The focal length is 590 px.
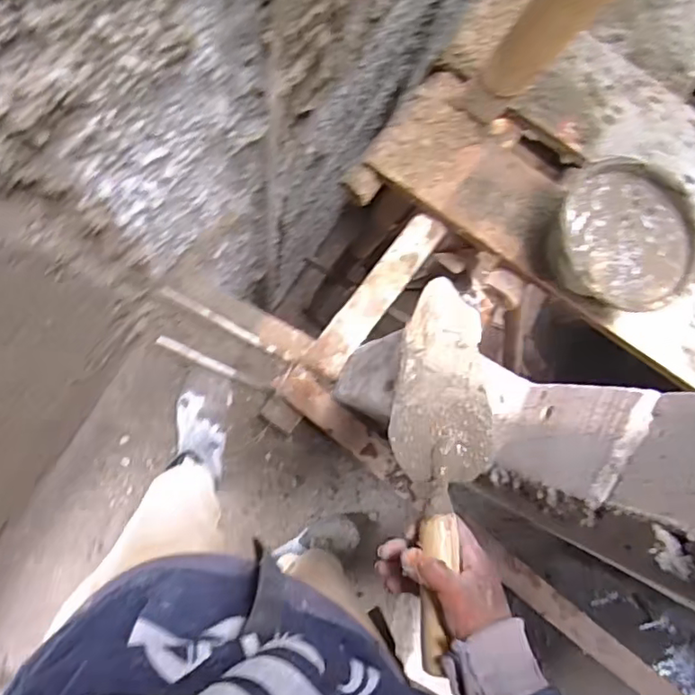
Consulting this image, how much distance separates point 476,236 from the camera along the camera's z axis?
3.617 feet

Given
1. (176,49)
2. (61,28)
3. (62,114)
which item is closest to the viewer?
(61,28)

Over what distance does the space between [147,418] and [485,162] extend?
0.830 meters

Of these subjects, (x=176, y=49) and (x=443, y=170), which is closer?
(x=176, y=49)

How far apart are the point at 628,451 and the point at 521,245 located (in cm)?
73.0

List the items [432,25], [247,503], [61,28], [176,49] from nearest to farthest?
[61,28] < [176,49] < [247,503] < [432,25]

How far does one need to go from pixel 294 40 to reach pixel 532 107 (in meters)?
0.551

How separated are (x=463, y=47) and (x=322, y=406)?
70.4cm

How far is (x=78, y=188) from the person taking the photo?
0.600 meters

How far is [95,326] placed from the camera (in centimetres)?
85.7

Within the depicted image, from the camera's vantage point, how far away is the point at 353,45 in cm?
120.1

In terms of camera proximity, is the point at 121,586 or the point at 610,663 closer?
the point at 121,586

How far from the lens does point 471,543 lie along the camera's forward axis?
0.490 metres

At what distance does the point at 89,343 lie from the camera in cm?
87.6

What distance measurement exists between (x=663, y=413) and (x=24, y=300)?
0.601 m

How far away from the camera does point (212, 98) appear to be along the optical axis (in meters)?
0.765

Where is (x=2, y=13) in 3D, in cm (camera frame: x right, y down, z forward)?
(-22.5, -21.8, 38.4)

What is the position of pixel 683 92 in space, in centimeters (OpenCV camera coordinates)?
(68.3, -51.8, 119.1)

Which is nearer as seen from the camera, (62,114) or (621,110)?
(62,114)

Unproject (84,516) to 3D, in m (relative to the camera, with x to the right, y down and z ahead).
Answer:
(-0.528, 0.339, 1.178)

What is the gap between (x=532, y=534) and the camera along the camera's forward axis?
4.231ft

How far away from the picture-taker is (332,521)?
1200 mm

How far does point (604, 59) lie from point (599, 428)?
944 millimetres
